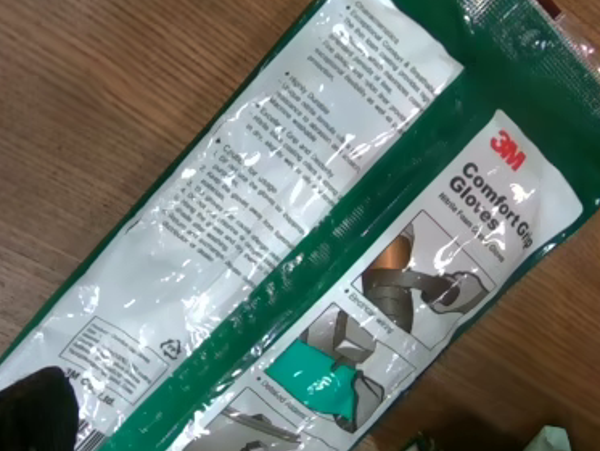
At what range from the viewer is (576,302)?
8.86 inches

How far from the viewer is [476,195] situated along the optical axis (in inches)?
7.52

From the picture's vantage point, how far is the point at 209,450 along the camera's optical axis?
21.2cm

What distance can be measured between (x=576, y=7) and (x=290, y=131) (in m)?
0.12

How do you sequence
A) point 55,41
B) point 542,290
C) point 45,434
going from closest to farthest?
point 45,434, point 55,41, point 542,290

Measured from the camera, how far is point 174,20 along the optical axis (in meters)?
0.19

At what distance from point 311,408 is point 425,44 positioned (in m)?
0.15

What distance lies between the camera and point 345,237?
0.630 feet

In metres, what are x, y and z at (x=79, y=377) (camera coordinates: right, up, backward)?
(-0.082, -0.057, -0.205)

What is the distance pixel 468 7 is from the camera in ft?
0.62

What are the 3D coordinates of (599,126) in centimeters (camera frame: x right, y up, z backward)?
(12.1, 4.0, -19.9)

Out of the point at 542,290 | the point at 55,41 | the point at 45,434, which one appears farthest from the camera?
the point at 542,290

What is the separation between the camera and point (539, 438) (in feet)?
0.78

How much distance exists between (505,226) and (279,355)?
0.10 meters

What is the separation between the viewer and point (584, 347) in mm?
231

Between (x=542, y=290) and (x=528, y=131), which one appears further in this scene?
(x=542, y=290)

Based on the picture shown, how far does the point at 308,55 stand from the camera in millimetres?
183

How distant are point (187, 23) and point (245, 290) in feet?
0.32

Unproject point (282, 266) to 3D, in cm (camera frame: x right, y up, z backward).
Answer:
(-0.6, -1.5, -19.5)

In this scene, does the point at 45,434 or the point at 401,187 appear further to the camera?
the point at 401,187

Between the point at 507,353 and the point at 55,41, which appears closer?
the point at 55,41

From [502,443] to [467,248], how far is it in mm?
109

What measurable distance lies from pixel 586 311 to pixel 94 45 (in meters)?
0.23
